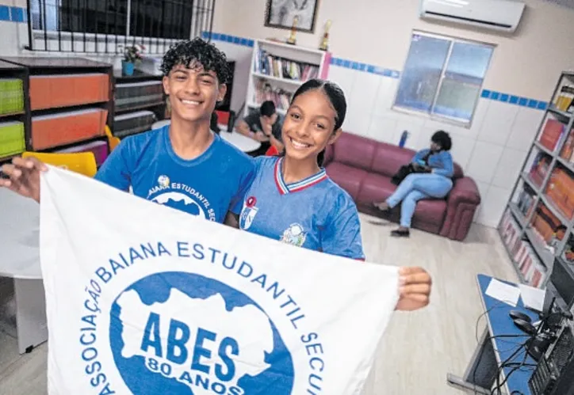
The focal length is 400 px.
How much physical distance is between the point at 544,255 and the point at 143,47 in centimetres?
456

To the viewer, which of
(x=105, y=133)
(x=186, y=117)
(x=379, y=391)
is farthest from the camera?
(x=105, y=133)

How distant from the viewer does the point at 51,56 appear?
3.47m

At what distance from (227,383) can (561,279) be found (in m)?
1.61

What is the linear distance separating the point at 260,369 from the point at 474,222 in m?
5.06

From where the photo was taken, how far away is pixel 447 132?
5.05 m

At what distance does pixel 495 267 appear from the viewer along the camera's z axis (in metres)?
4.17

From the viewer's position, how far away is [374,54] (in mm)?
5109

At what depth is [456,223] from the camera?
15.1 feet

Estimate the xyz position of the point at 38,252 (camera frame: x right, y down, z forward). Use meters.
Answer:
(-1.08, 0.24, 1.73)

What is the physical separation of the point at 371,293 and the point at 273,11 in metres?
5.21

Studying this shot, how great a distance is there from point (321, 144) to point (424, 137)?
4.41m

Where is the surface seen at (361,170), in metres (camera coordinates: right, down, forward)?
(0.98, -0.35, 5.19)

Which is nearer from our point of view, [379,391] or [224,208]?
[224,208]

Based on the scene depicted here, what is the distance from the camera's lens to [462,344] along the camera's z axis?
2834 millimetres

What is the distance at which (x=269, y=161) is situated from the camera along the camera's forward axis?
1295mm

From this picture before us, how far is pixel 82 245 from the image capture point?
42.6 inches

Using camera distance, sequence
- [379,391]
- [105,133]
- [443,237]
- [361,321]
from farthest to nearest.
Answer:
[443,237] → [105,133] → [379,391] → [361,321]

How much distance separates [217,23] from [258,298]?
215 inches

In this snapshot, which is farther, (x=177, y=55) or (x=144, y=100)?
(x=144, y=100)

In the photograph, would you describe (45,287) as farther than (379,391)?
No

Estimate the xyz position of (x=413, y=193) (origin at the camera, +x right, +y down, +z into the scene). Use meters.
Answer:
(1.46, -0.05, 4.58)

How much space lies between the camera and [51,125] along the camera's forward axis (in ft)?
10.6
